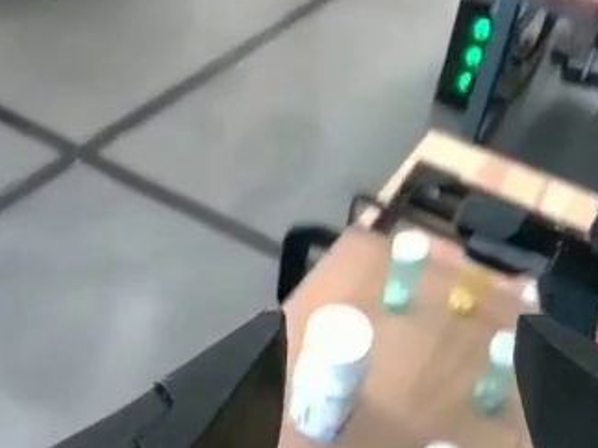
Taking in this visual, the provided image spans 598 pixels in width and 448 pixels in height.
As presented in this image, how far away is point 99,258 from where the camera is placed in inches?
70.43

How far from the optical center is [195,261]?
70.74 inches

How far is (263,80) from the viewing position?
8.487ft

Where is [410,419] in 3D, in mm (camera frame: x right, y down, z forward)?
(76, 133, 398)

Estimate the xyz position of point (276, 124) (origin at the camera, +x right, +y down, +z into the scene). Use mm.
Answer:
(-79, -382, 2349)

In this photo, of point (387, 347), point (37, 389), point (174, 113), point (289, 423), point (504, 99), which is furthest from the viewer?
point (174, 113)

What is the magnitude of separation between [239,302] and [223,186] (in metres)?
0.514

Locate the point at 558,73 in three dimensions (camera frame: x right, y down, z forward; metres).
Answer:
(1.132, -0.659, 2.527)

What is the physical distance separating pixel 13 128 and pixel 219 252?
3.130 ft

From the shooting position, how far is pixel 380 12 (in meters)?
3.183

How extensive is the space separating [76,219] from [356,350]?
5.632ft

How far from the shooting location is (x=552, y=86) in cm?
245.8

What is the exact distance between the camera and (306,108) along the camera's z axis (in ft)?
8.048

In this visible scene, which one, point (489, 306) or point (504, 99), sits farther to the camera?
point (504, 99)

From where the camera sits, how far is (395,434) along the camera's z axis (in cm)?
39.0

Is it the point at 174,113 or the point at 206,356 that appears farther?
the point at 174,113

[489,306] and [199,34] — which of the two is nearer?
[489,306]

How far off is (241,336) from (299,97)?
8.113 feet

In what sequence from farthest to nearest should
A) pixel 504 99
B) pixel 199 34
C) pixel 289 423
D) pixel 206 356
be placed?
pixel 199 34, pixel 504 99, pixel 289 423, pixel 206 356

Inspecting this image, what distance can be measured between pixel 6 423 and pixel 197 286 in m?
0.566

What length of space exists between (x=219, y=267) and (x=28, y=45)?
4.966 ft

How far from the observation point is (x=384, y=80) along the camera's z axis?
266.3 centimetres

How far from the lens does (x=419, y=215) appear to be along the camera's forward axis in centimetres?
75.8
